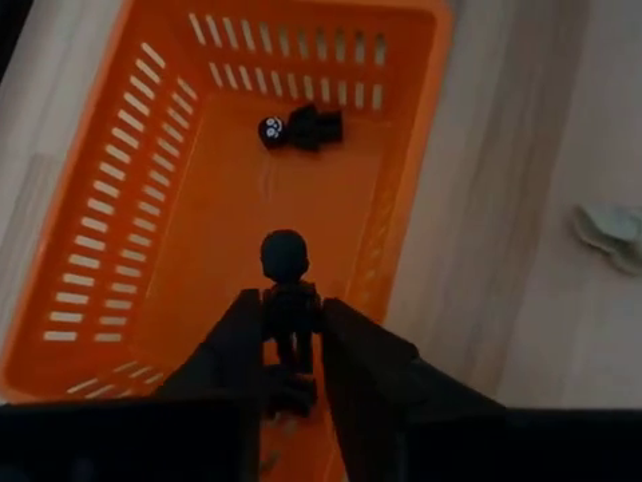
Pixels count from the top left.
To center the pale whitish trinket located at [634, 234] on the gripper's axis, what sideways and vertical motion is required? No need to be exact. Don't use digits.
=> Right by twelve centimetres, up by one centimetre.
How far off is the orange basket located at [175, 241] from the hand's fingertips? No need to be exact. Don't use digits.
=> Ten centimetres.
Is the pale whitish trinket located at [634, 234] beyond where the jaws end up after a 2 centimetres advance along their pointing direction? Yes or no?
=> Yes.
